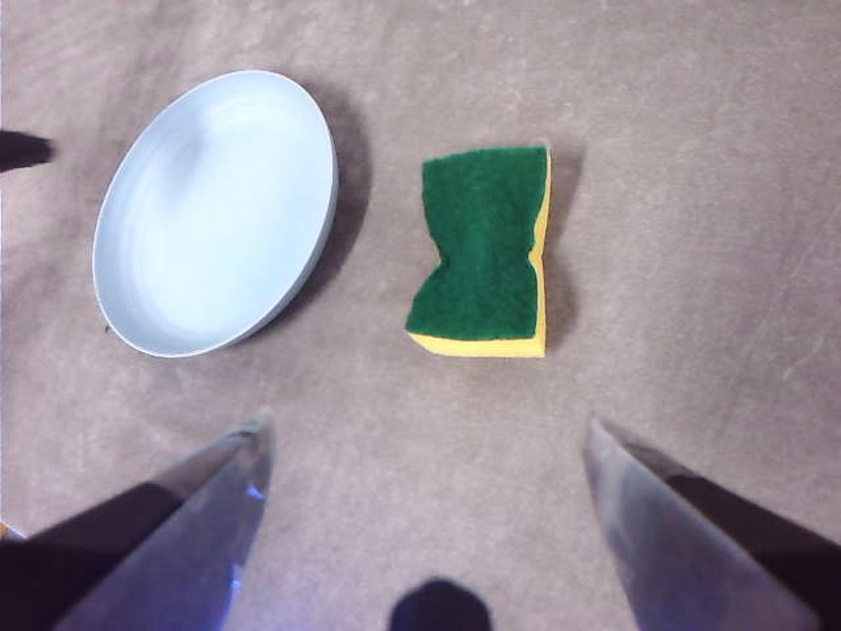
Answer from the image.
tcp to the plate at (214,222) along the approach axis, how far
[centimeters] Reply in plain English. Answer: Projected onto the approach axis, the distance from the fingertips to the plate comes to 29.2 centimetres.
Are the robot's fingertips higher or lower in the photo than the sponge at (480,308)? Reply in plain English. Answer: In the photo, the robot's fingertips appear lower than the sponge at (480,308).
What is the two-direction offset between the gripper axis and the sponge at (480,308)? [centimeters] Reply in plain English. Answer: To center the sponge at (480,308) on the tool axis, the gripper moves 2.4 centimetres to the right and 2.6 centimetres down.
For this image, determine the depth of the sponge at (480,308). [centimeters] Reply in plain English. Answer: The sponge appears at a camera distance of 27.9 centimetres.
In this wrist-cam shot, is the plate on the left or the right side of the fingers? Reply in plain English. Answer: Aligning the TCP with the plate requires a shift to the left.
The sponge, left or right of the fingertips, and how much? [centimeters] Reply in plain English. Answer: Compared with the fingertips, the sponge sits off to the side by 2.4 centimetres to the right.
